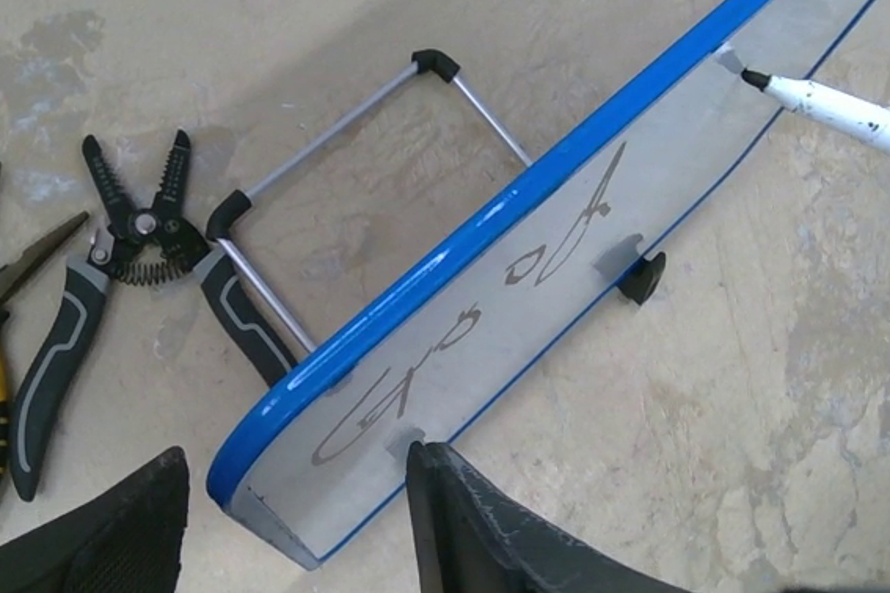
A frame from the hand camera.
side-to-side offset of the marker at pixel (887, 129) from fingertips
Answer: 0.140 meters to the right
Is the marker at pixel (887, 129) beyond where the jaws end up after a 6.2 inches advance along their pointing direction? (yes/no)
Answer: No
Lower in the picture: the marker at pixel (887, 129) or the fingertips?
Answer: The fingertips
